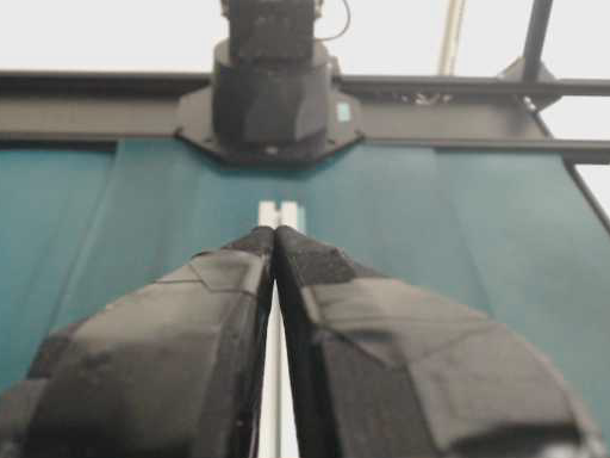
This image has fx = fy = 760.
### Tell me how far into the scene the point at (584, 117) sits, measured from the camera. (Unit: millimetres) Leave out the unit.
820

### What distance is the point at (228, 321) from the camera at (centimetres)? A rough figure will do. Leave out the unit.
10

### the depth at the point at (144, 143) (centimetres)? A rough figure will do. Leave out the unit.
72

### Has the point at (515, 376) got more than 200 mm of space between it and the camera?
nope

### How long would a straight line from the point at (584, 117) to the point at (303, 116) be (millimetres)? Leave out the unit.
328

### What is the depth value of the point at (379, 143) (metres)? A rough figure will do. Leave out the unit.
0.73

